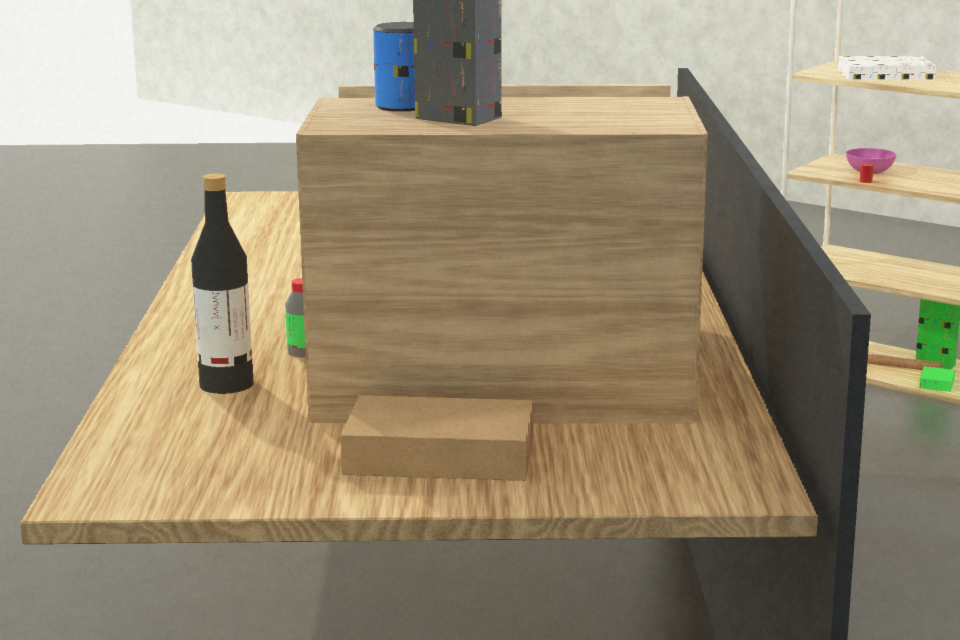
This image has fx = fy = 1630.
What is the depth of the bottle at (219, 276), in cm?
228.5
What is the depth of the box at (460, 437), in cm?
198.8
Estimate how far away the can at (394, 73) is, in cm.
214.3
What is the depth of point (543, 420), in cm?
215.6
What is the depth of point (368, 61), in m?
6.757
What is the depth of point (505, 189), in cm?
205.7
